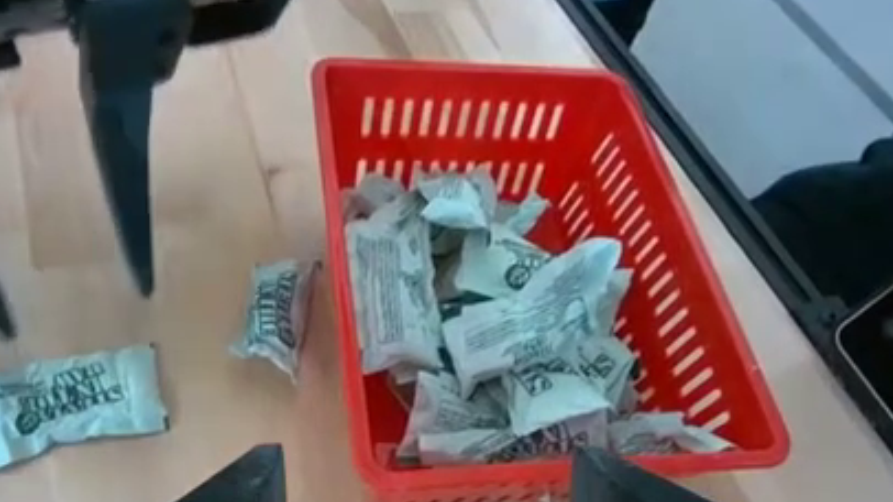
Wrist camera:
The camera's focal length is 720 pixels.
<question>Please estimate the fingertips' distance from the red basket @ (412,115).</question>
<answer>17.5 centimetres</answer>
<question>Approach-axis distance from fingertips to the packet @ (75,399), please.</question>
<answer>10.3 centimetres</answer>
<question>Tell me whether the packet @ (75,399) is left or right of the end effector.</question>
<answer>Left</answer>
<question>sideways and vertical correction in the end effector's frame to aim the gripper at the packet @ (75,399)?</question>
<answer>Left 10.0 centimetres / down 3.3 centimetres</answer>
